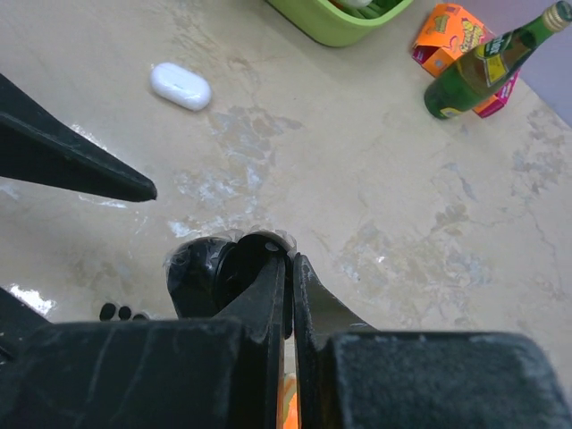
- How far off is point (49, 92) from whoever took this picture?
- 35.9 cm.
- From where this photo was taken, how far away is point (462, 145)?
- 52.4 cm.
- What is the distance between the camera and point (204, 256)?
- 12.4 cm.
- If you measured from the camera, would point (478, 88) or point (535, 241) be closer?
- Point (478, 88).
